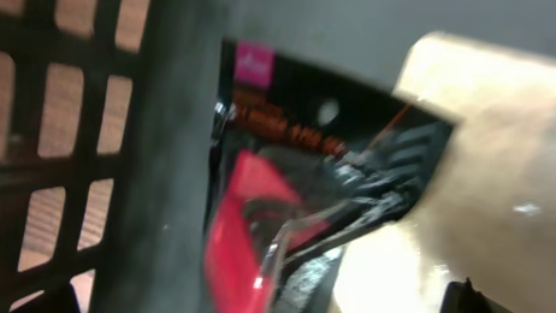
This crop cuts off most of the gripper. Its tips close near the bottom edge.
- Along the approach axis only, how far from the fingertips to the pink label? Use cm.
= 6.3
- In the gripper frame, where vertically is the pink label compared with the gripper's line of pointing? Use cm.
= up 4.7
